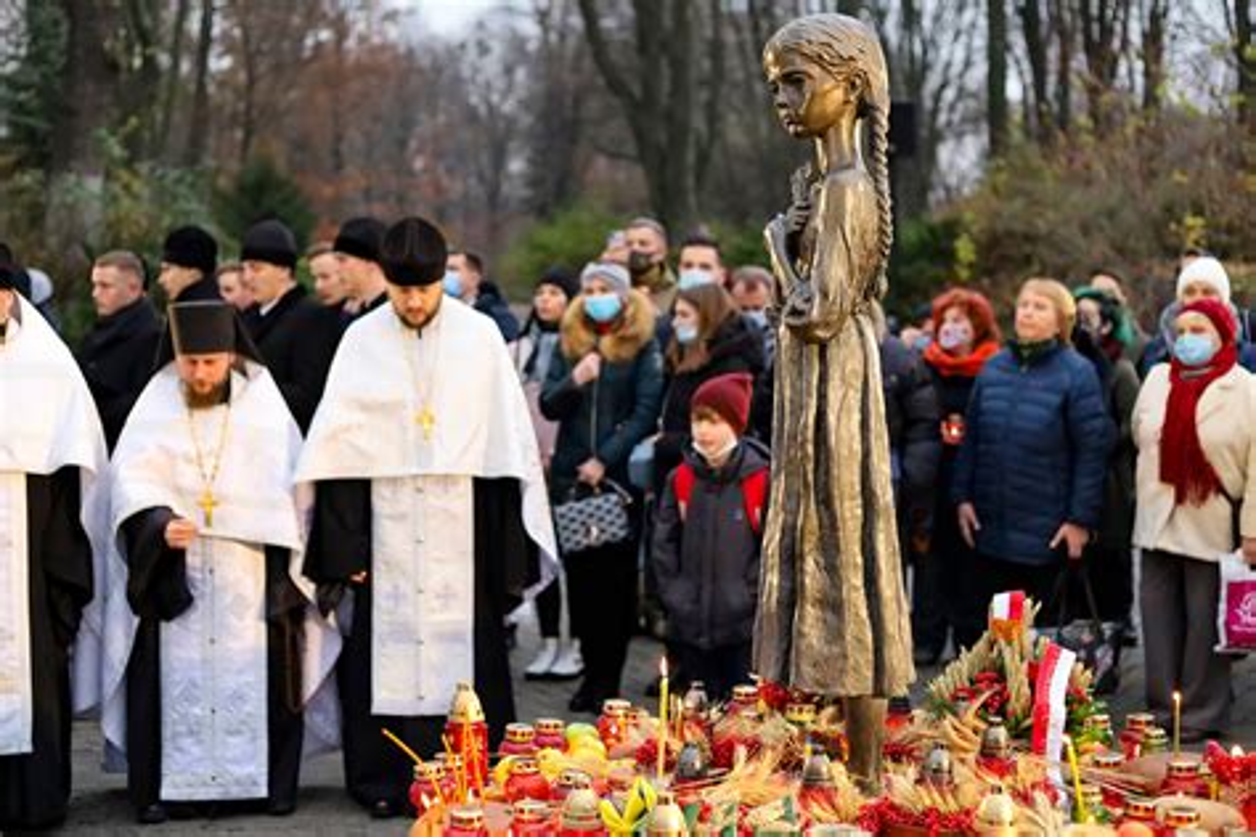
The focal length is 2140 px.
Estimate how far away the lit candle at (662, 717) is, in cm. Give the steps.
Edges: (665, 655), (661, 778)
Real span ≈ 36.2 cm
Apparent span = √((665 − 661)² + (778 − 655)²) = 123 px
Distance from the camera = focal length × real span ÷ apparent span = 2140 × 36.2 ÷ 123 = 629.8 cm
